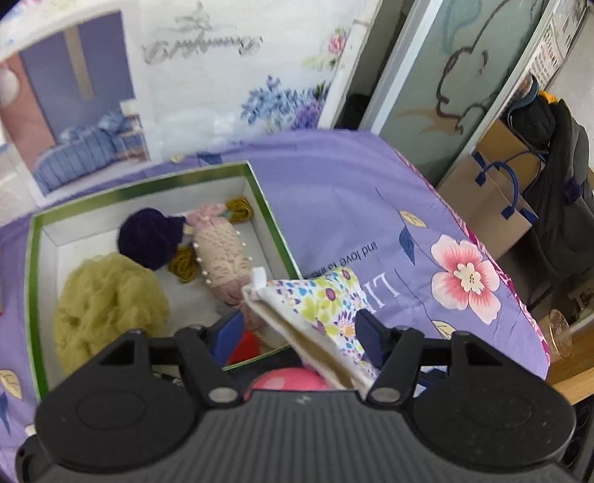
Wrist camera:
Quick sanity check: the surface at column 485, row 385 more than 2.4 cm out from the camera? -> yep
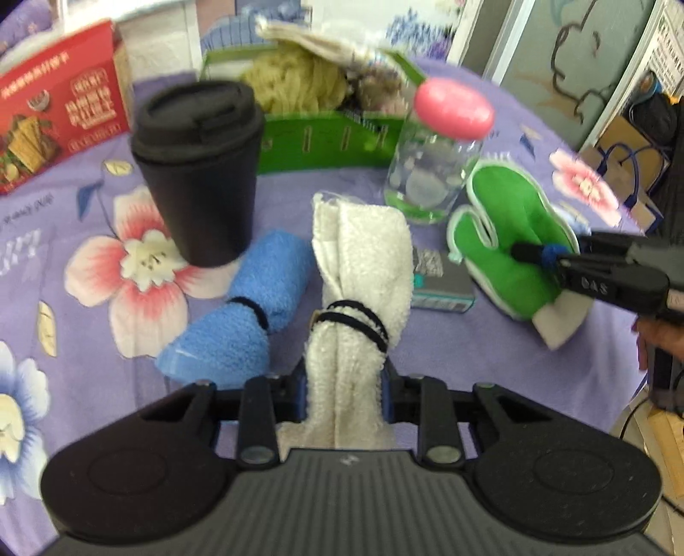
Quick sanity check: the surface at column 457, row 256 more than 61 cm out from the camera? -> nope
